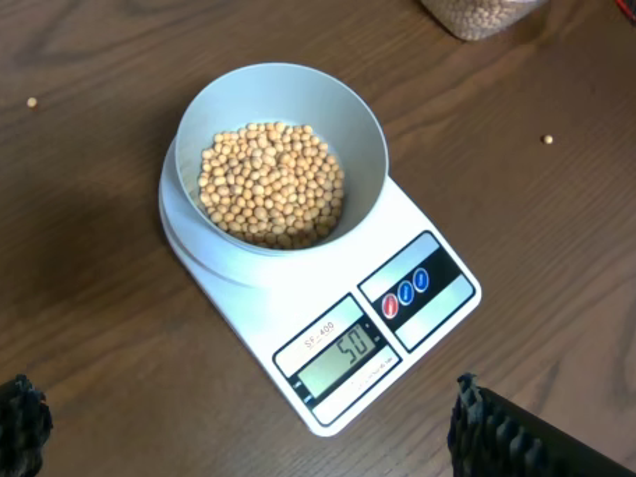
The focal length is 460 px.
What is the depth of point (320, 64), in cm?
37.5
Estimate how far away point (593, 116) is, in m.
0.378
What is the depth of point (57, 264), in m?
0.309
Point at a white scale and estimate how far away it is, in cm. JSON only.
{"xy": [341, 313], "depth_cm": 29.1}
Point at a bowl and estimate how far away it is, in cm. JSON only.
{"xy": [285, 92], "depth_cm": 28.4}
